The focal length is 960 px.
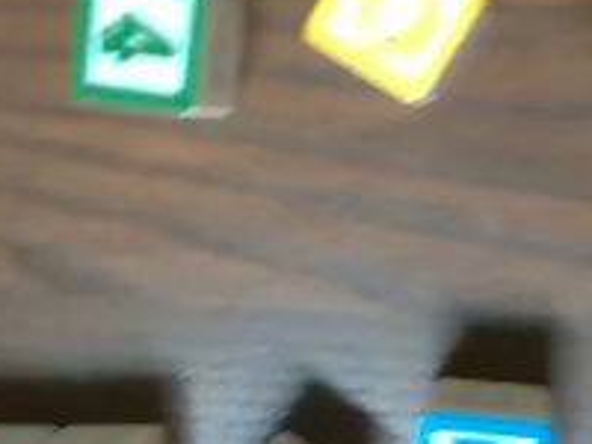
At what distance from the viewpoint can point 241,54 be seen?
245 mm

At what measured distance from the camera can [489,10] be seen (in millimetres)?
231

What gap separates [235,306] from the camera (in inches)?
9.95

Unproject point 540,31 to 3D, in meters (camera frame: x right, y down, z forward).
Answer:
(0.059, -0.046, 0.229)

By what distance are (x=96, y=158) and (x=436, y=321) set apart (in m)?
0.099

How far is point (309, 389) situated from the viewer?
251 mm

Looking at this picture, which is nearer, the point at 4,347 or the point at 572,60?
the point at 572,60

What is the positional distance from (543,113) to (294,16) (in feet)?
0.217

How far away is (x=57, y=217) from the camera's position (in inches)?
10.30

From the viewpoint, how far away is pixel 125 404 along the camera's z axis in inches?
10.34

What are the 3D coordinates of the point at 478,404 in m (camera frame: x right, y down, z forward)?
(0.043, 0.043, 0.222)

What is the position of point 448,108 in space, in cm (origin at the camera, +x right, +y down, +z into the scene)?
(3.8, -2.8, 23.5)

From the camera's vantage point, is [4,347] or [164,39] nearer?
[164,39]

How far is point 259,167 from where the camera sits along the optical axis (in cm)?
24.8

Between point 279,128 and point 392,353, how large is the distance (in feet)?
0.210

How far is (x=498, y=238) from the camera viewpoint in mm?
236

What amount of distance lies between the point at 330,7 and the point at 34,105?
9.3 cm

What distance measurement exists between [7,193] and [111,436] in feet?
0.233

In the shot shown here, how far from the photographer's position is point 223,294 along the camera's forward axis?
253 millimetres

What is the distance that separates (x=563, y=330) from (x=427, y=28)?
0.083 meters
